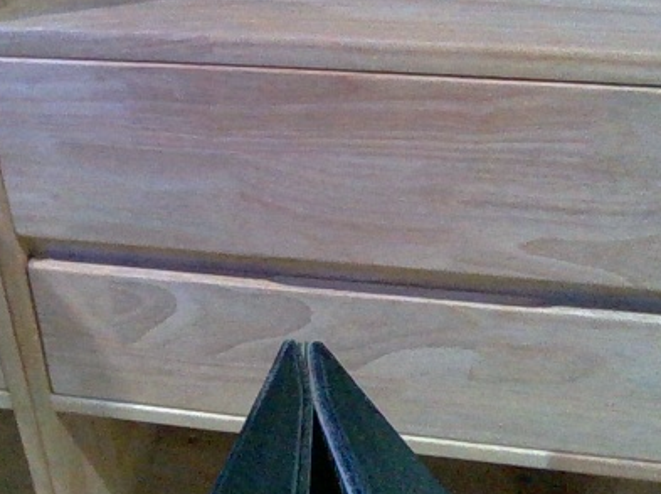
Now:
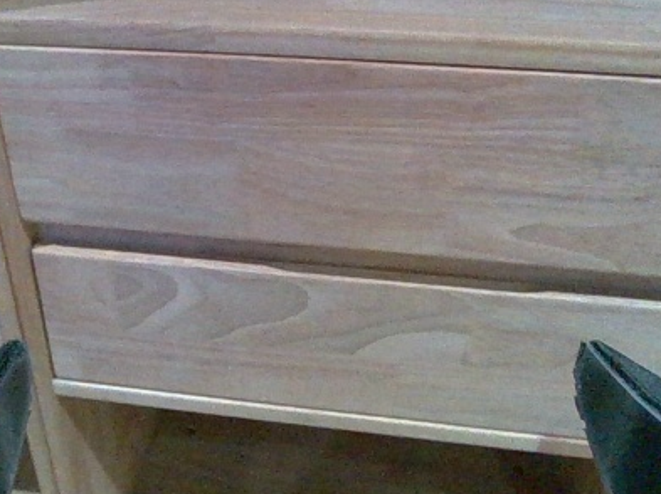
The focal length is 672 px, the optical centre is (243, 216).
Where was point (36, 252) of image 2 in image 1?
[31, 267]
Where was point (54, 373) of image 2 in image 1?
[52, 389]
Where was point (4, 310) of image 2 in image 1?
[0, 325]
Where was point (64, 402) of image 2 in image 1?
[63, 417]
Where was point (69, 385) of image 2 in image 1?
[67, 401]
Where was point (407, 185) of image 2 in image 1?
[413, 199]
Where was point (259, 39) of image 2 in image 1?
[259, 50]
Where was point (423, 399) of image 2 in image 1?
[428, 414]
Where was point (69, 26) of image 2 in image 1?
[63, 37]
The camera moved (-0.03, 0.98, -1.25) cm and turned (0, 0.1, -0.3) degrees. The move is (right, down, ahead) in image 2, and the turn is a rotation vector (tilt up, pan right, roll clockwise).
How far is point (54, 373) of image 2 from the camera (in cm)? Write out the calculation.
Match in image 1: (52, 389)
Lens distortion: small
With the camera's turn undone = (52, 389) rotated by (0, -0.1, 0.3) degrees = (50, 388)
Shift in y = 388 - 373 = 15 px
Pixels from centre = 388 - 216 = 172 px
Depth = (focal length × move down - pixels from centre × move ahead) / shift = (672 × 0.98 - 172 × (-1.25)) / 15 = (658.56 - (-215)) / 15 = 873.56 / 15 = 58.2 cm
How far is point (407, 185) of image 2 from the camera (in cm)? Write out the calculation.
Match in image 1: (413, 199)
Lens distortion: small
With the camera's turn undone = (413, 199) rotated by (0, -0.1, 0.3) degrees = (412, 200)
Shift in y = 200 - 185 = 15 px
Pixels from centre = 200 - 216 = -16 px
Depth = (focal length × move down - pixels from centre × move ahead) / shift = (672 × 0.98 - (-16) × (-1.25)) / 15 = (658.56 - 20) / 15 = 638.56 / 15 = 42.6 cm
